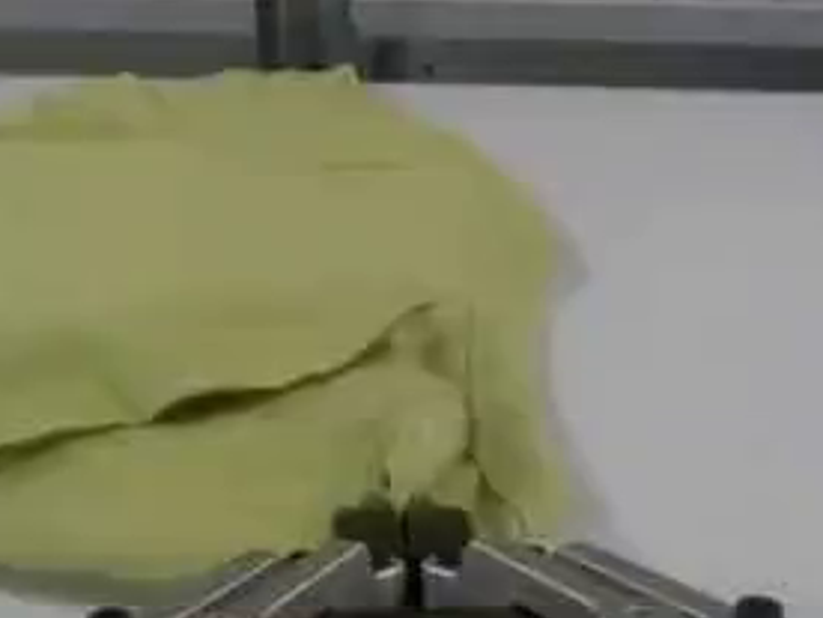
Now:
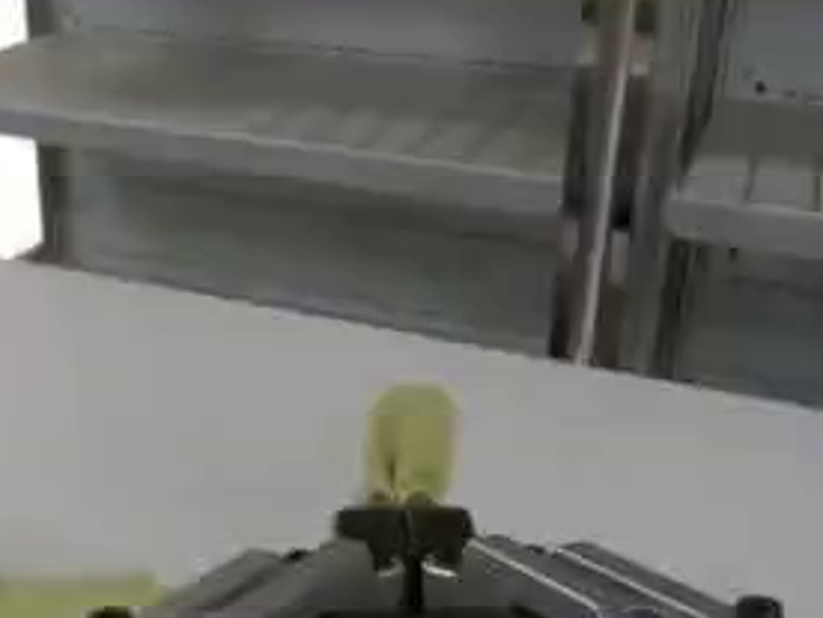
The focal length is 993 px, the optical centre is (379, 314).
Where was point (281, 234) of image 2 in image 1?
out of view
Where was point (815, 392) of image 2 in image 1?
hidden
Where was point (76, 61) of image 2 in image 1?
out of view
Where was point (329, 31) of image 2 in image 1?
out of view
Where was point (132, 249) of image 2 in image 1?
out of view
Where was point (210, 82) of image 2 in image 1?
out of view
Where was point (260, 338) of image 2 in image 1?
out of view
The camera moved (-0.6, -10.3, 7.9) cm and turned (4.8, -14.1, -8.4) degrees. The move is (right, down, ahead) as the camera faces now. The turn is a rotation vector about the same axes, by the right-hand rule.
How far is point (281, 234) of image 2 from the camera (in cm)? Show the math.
In image 1: out of view, so can't triangulate
Depth by eye ≈ 147.0 cm
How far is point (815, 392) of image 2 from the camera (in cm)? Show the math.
In image 1: hidden, so can't triangulate
Depth by eye ≈ 125.4 cm
